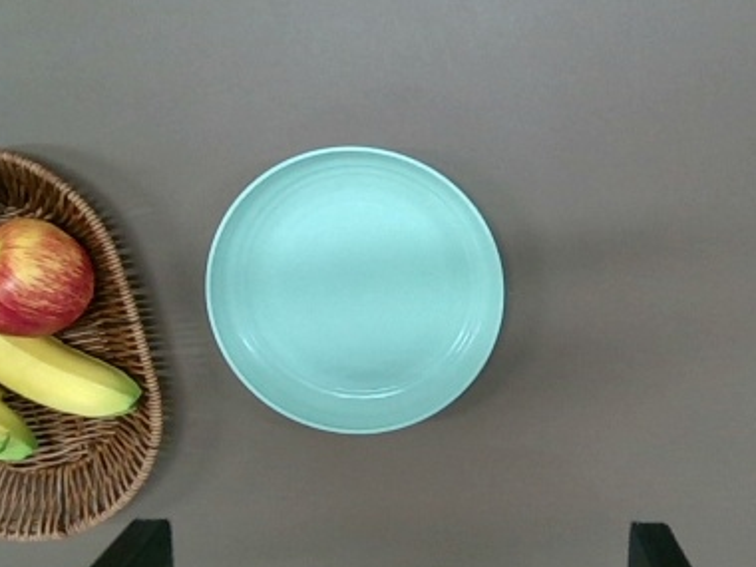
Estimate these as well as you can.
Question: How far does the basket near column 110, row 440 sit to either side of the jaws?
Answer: 231 millimetres to the left.

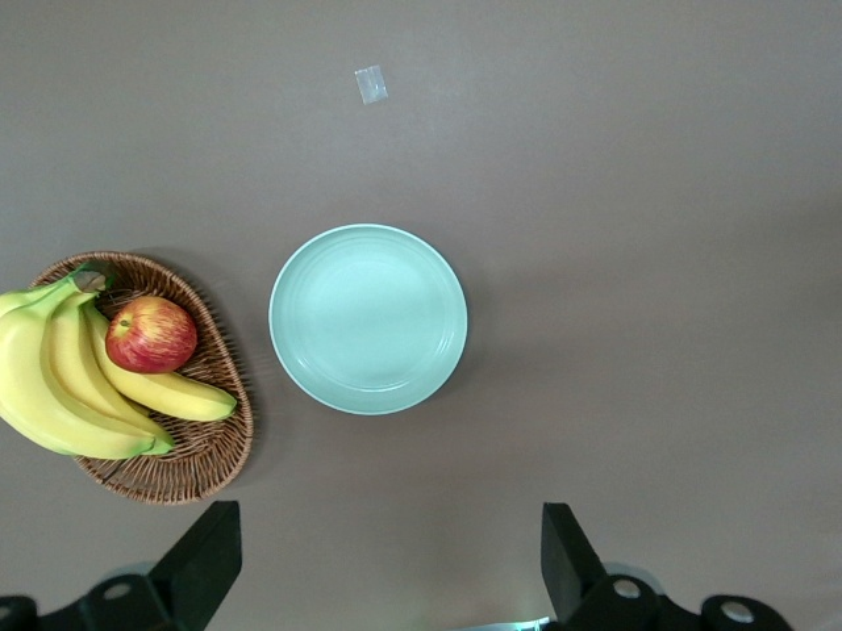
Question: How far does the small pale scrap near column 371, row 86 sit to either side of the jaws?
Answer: 40 millimetres to the left.

